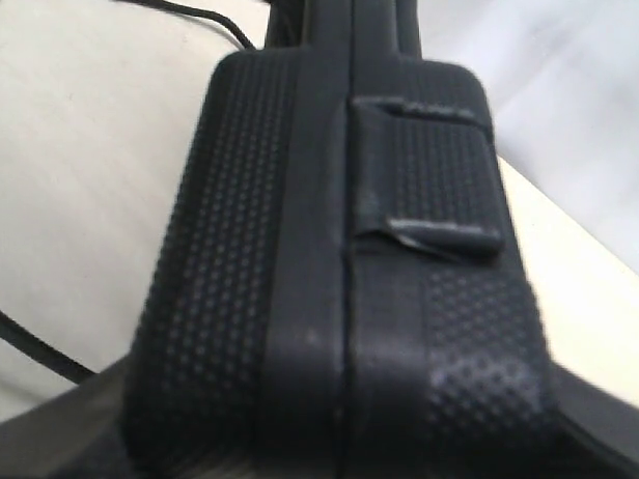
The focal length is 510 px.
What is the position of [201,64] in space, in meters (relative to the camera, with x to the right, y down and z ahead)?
(-0.091, -0.135, 0.391)

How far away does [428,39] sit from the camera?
0.48 m

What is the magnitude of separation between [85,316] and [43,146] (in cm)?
11.0

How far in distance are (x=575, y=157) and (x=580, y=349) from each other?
0.18 metres

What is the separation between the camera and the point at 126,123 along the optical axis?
332 mm

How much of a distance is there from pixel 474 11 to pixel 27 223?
0.39m

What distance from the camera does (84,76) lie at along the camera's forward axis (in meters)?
0.34

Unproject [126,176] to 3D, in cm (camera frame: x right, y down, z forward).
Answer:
(-11.8, -3.8, 31.2)

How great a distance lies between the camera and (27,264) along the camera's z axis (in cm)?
26.2

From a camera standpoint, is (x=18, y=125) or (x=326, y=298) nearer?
(x=326, y=298)

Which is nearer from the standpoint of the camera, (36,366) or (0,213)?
(36,366)

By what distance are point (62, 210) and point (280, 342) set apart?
0.27 metres

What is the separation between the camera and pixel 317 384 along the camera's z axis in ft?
0.18

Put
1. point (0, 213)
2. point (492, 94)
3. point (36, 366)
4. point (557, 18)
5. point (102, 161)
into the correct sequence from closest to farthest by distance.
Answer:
point (36, 366) → point (0, 213) → point (102, 161) → point (557, 18) → point (492, 94)

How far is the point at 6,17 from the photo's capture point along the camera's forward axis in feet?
1.10

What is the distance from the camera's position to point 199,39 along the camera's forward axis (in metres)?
0.41

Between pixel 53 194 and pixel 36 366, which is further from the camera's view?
pixel 53 194

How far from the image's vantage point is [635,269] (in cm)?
49.9

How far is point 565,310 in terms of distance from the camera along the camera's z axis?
426mm

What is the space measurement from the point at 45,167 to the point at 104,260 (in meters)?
0.07

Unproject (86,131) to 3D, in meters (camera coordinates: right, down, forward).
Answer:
(-0.145, -0.068, 0.317)

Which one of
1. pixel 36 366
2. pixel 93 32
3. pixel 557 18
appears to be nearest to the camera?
pixel 36 366

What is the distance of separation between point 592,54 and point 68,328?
1.416ft
